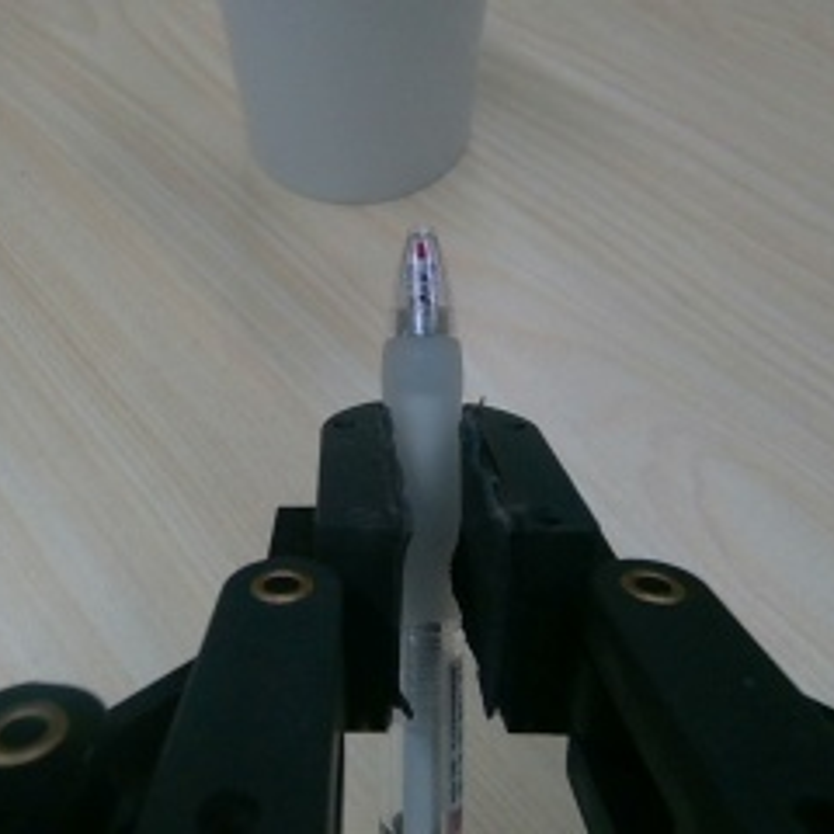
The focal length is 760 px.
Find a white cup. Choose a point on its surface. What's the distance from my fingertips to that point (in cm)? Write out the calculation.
Where the fingertips would meet: at (416, 460), depth: about 11.2 cm
White cup: at (356, 67), depth: about 21.6 cm
Ahead = object depth - fingertip depth = 21.6 - 11.2 = 10.4 cm
Right of the fingertips: about -0.9 cm
Down from the fingertips: about -10.7 cm
Total distance = sqrt(ahead^2 + right^2 + down^2) = sqrt(10.4^2 + (-0.9)^2 + (-10.7)^2) = 14.9 cm
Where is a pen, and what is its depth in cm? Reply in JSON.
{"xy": [422, 352], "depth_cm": 10.1}
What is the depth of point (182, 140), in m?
0.279
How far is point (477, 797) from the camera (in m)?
0.167
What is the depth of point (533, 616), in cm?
7.7
